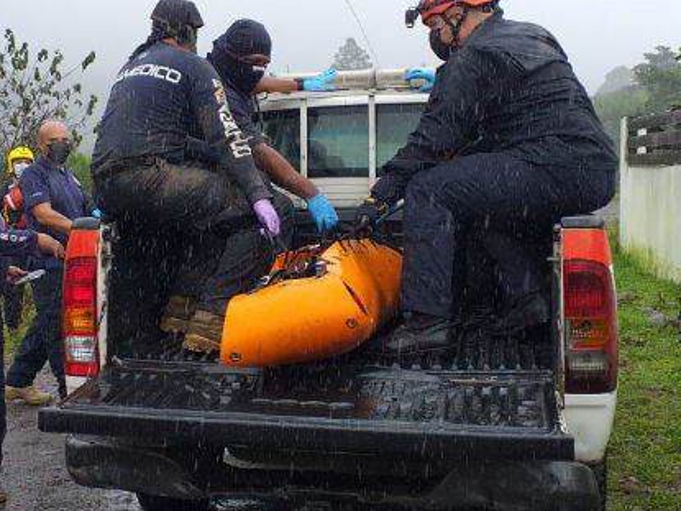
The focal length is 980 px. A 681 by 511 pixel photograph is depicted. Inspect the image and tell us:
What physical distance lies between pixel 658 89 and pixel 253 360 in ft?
146

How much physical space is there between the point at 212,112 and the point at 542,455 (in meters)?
2.04

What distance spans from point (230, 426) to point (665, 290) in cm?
836

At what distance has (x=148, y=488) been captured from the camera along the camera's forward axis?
3640mm

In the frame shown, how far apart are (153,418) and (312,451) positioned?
565 millimetres

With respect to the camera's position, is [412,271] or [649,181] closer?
[412,271]

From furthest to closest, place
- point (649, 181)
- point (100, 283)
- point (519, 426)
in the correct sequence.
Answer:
point (649, 181) → point (100, 283) → point (519, 426)

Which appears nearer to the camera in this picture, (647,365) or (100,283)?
(100,283)

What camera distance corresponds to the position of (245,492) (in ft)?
11.8

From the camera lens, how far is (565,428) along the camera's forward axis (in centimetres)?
326

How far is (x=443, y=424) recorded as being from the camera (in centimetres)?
327

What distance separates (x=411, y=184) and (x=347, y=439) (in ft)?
4.43

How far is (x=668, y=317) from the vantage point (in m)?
9.01

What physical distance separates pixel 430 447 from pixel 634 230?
11.0 metres

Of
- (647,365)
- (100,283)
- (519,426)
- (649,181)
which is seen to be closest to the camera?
(519,426)

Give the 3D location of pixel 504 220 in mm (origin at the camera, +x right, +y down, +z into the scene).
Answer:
(701, -148, 4267)

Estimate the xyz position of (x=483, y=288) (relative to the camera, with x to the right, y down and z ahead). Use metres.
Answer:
(0.65, 0.15, 4.58)

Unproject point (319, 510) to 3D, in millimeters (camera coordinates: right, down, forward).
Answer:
(-76, 899, 3502)

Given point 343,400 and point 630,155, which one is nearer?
point 343,400

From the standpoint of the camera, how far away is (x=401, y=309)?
162 inches

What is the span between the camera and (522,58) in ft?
13.8

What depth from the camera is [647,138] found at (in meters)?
12.8

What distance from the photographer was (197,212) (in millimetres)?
4233
